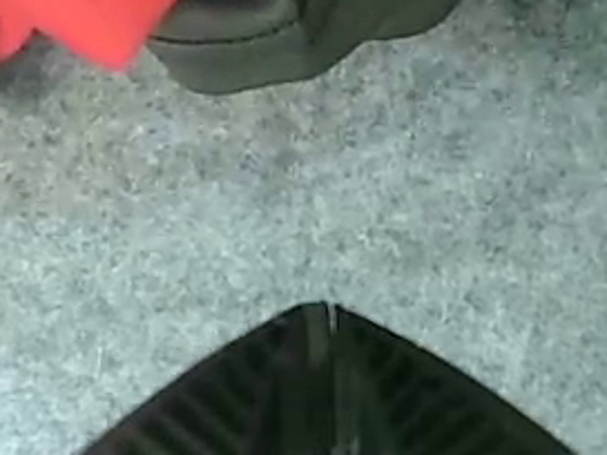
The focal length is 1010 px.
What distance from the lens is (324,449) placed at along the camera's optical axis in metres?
0.126

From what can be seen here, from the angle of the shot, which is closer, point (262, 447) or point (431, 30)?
point (262, 447)

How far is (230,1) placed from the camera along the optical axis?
0.398 feet

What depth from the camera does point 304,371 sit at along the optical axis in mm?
125

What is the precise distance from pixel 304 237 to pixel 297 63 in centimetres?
4.6

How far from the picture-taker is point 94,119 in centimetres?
15.8

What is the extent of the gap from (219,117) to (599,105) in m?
0.063

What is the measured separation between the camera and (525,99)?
0.546 feet

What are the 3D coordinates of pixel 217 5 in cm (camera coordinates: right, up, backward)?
(-1.0, 2.7, -12.2)

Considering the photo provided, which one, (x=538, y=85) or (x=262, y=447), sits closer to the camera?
(x=262, y=447)

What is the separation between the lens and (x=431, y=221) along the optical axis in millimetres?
174

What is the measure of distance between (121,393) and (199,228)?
3.2cm

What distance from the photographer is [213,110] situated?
158mm

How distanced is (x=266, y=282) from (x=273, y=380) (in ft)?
0.172

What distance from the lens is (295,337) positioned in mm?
128

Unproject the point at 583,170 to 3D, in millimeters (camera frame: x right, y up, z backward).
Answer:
(48, 10, -171)

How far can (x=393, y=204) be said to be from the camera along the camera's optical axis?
17.3 cm

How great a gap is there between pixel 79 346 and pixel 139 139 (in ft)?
0.125

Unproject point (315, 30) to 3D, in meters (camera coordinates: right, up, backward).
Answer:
(0.002, 0.025, -0.127)

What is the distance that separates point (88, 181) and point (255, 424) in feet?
0.212
